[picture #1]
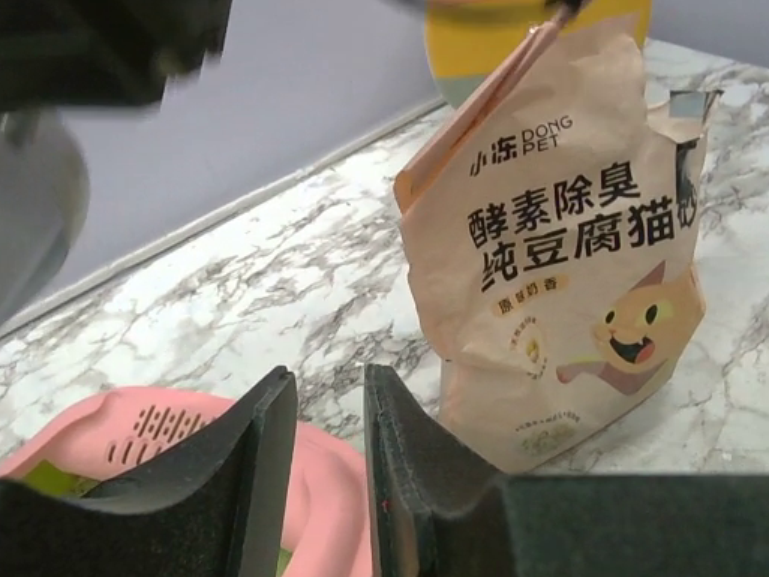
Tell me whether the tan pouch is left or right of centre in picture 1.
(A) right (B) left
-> A
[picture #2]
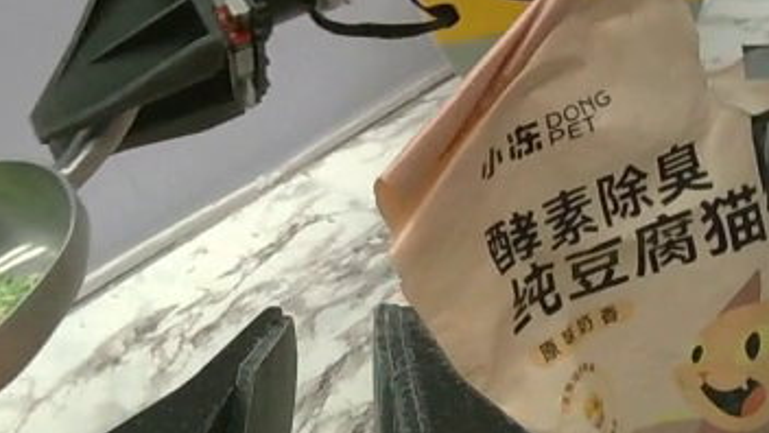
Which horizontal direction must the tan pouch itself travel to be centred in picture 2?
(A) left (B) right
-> A
